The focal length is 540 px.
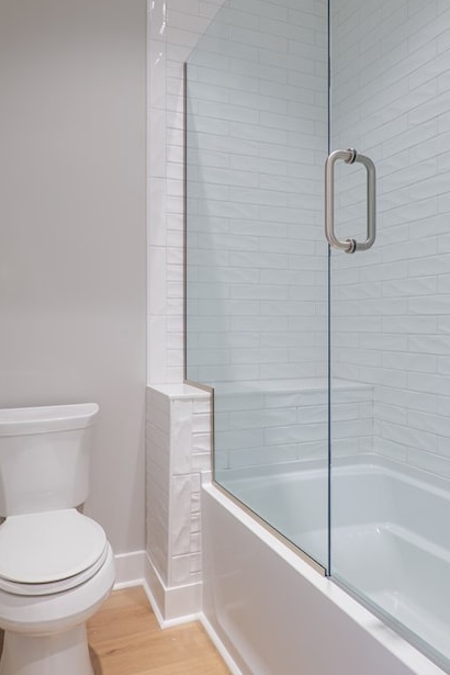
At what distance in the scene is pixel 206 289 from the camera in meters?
2.11

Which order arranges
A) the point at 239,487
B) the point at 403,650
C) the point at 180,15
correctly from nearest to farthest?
the point at 403,650
the point at 239,487
the point at 180,15

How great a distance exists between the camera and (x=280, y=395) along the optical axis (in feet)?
5.89

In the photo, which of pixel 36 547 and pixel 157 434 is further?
pixel 157 434

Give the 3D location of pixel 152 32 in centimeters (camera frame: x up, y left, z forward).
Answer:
(123, 29, 210)

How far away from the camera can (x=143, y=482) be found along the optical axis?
2183 millimetres

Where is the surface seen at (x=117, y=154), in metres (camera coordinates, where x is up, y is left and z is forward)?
(0.72, 0.42, 2.07)

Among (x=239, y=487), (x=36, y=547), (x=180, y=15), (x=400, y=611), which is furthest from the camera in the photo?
(x=180, y=15)

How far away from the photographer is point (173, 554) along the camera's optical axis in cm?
191

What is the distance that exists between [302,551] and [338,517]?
13cm

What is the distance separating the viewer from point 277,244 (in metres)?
1.82

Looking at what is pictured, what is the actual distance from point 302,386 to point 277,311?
0.88ft

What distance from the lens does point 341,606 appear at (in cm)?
114

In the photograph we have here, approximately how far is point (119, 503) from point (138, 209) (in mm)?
1162

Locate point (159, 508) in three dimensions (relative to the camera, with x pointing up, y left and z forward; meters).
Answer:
(-0.63, 0.24, 2.02)

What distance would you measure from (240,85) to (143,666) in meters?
1.97

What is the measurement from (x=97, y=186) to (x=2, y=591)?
4.55ft

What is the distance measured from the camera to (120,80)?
205cm

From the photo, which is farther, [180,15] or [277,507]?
[180,15]

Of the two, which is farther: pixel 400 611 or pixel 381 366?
pixel 381 366

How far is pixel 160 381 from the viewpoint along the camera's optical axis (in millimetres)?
2172

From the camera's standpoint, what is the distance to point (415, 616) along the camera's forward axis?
4.21ft

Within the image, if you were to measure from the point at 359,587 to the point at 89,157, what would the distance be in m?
1.69
